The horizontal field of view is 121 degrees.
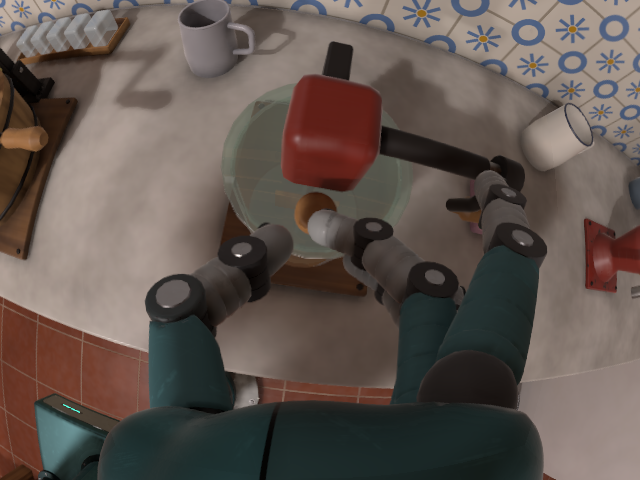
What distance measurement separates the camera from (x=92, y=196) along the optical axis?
374 millimetres

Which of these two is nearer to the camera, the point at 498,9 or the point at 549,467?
the point at 498,9

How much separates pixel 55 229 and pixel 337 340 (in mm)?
474

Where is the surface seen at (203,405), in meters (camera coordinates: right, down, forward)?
(-0.030, 0.043, 0.066)

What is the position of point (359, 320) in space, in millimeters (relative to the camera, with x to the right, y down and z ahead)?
(54, 110, 403)

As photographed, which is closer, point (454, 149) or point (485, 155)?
point (454, 149)

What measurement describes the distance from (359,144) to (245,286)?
0.340 ft

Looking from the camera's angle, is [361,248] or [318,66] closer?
[361,248]

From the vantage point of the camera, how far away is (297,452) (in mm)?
28

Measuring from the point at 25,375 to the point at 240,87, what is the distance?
1.805m

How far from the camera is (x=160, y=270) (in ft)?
1.231

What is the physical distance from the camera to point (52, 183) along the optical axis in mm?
365

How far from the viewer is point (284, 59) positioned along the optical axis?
1.502ft

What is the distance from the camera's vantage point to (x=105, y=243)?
0.368m

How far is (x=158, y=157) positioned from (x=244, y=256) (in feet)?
1.239

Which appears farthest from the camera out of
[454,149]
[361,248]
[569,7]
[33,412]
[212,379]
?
[33,412]

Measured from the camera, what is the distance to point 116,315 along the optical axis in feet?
1.162

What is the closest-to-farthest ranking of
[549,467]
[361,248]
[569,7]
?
[361,248], [569,7], [549,467]

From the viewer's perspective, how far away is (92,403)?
39.63 inches

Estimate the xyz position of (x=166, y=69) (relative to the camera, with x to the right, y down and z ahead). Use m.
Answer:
(-0.269, -0.298, 0.426)

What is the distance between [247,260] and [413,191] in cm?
38.3

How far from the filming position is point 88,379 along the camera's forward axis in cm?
102.6

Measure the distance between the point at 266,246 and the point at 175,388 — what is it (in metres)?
0.068
